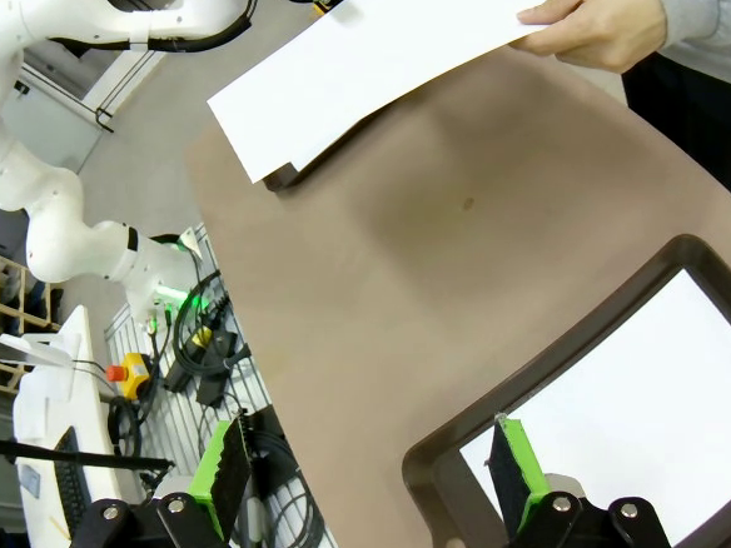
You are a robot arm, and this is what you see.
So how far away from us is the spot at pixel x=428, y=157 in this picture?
59.0 centimetres
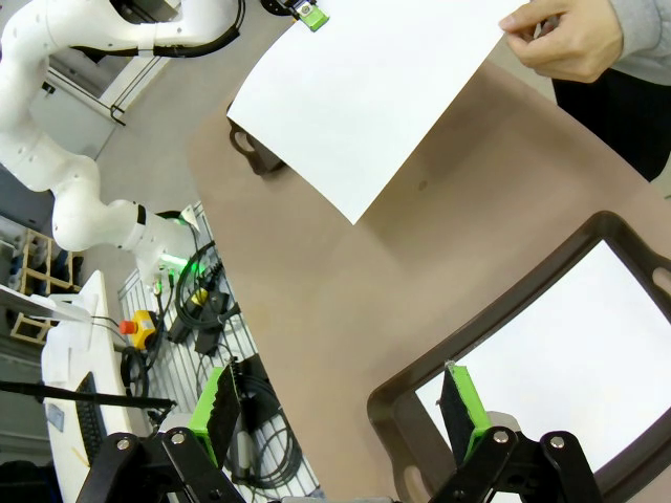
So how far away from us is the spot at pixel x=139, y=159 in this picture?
287.6 centimetres
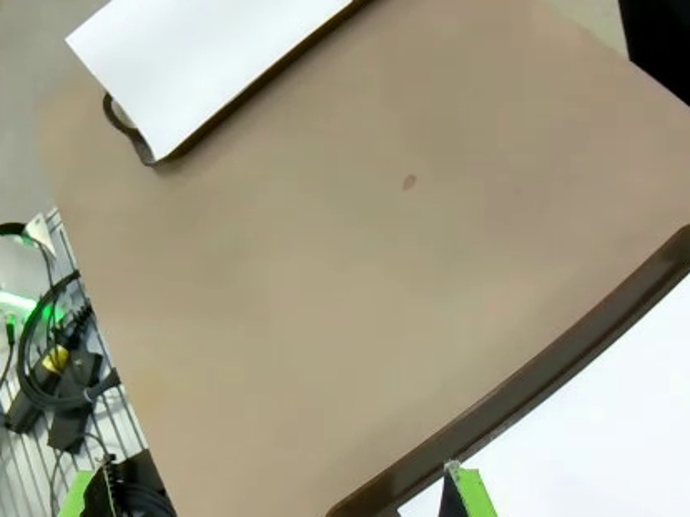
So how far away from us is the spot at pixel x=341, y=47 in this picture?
64.8 centimetres
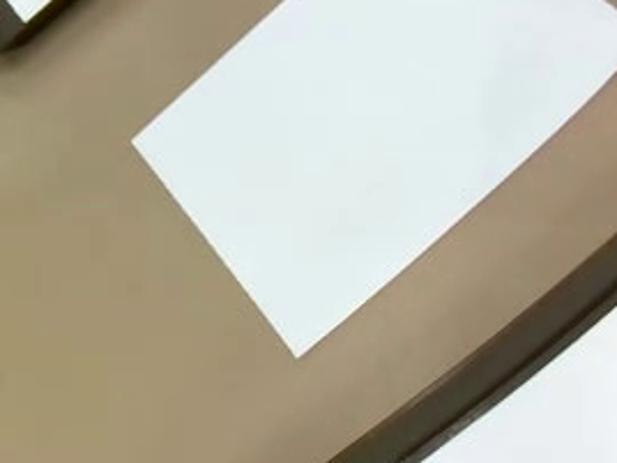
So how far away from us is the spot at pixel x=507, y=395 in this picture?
44.0 centimetres
